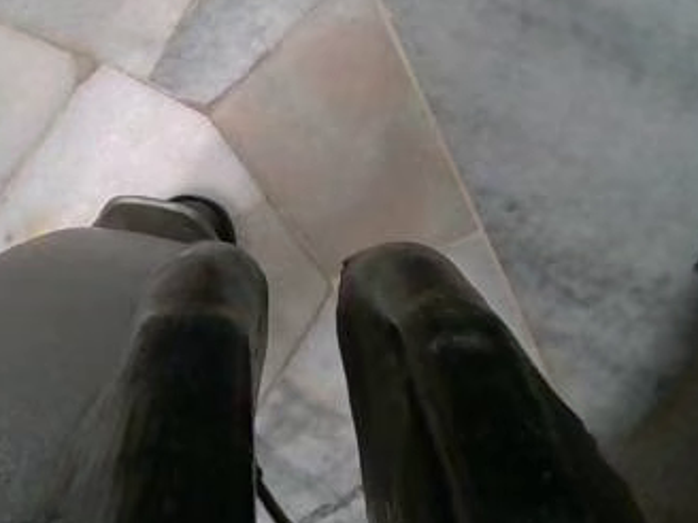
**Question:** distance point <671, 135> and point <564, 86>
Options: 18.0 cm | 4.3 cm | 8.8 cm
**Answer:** 8.8 cm

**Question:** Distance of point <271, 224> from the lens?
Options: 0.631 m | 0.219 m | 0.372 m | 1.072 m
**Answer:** 0.631 m

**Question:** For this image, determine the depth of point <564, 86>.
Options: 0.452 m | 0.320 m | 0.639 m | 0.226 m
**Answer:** 0.639 m

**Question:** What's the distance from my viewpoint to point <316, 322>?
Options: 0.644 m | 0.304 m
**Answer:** 0.644 m

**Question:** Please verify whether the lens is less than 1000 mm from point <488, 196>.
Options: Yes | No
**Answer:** Yes

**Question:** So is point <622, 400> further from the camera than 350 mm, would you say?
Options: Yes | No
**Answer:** Yes

